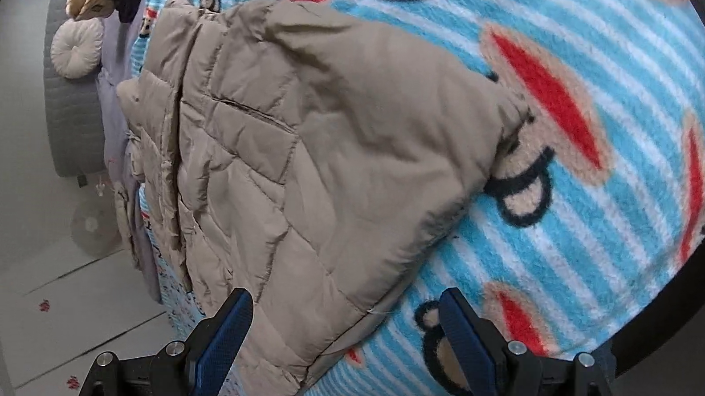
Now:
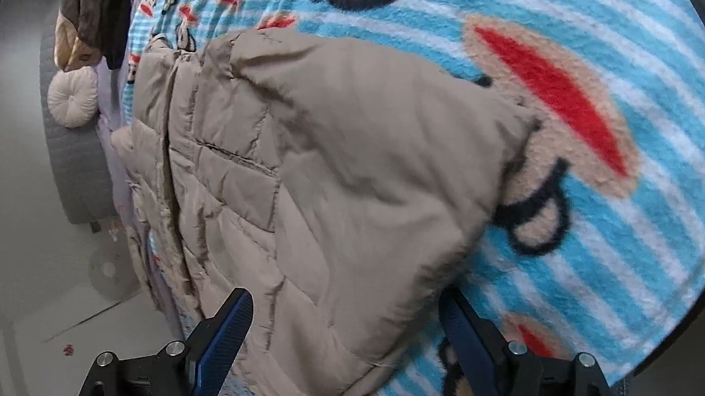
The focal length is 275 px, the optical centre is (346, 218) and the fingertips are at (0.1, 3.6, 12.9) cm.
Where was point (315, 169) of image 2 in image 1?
[339, 128]
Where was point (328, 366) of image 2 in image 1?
[319, 315]
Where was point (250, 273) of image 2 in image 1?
[253, 223]
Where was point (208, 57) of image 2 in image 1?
[238, 18]
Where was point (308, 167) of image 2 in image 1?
[332, 125]
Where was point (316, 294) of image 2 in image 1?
[319, 243]
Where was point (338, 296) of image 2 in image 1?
[342, 244]
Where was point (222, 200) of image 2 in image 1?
[234, 152]
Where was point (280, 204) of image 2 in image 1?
[296, 158]
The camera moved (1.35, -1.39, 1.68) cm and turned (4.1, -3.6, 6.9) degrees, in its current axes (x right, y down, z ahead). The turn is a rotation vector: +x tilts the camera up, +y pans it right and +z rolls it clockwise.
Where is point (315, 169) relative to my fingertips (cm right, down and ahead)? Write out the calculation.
In image 1: (339, 128)
Lens distortion: small
Without the rotation = (339, 128) rotated by (-4.1, 3.6, -6.9) degrees = (347, 150)
Parallax in x = 347 − 315 = 32 px
Pixels from centre = 347 − 346 = 1 px
Depth = (focal length × move right − pixels from centre × move ahead) / parallax = (275 × 1.35 − 1 × 1.68) / 32 = (371.25 − 1.68) / 32 = 369.57 / 32 = 11.5 cm
Right of the camera = (x − centre x) × depth / focal length = (315 − 346) × 11.5 / 275 = -1.3 cm
Down from the camera = (y − centre y) × depth / focal length = (169 − 218) × 11.5 / 275 = -2.0 cm
From the fingertips = (right, down, depth) − fingertips = (-1.3, -2.0, 11.5) − (0.1, 3.6, 12.9) = (-1.4, -5.6, -1.4) cm
Between the fingers? no
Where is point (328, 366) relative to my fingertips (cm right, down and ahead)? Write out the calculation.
In image 1: (319, 315)
Lens distortion: too large to triangulate
Depth ≈ 15.1 cm
Right of the camera ≈ -1.1 cm
Down from the camera ≈ 9.1 cm
From the fingertips = (right, down, depth) − fingertips = (-1.1, 9.1, 15.1) − (0.1, 3.6, 12.9) = (-1.2, 5.5, 2.2) cm
Between the fingers? no
